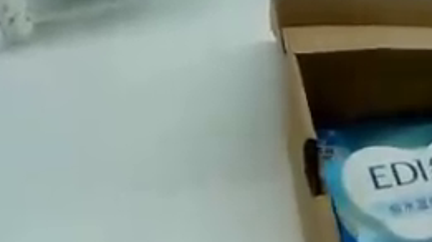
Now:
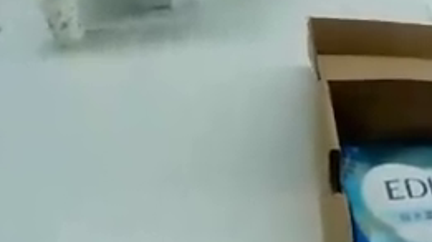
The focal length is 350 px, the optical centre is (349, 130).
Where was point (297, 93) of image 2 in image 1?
[263, 71]
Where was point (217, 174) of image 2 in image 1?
[177, 172]
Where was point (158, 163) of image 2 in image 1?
[112, 164]
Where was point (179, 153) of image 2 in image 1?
[134, 150]
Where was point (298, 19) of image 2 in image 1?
out of view
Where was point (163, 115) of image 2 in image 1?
[115, 108]
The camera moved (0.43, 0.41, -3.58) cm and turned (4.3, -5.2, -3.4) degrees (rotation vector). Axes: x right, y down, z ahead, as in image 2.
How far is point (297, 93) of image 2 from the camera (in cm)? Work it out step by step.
Match in image 1: (263, 71)
Lens distortion: small
Without the rotation = (263, 71) rotated by (-4.3, 5.2, 3.4) degrees = (299, 95)
Disparity in x = 299 - 297 = 2 px, too small to triangulate
Depth by eye ≈ 35.8 cm
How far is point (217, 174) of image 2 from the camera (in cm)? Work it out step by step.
Match in image 1: (177, 172)
Lens distortion: too large to triangulate
Depth by eye ≈ 27.3 cm
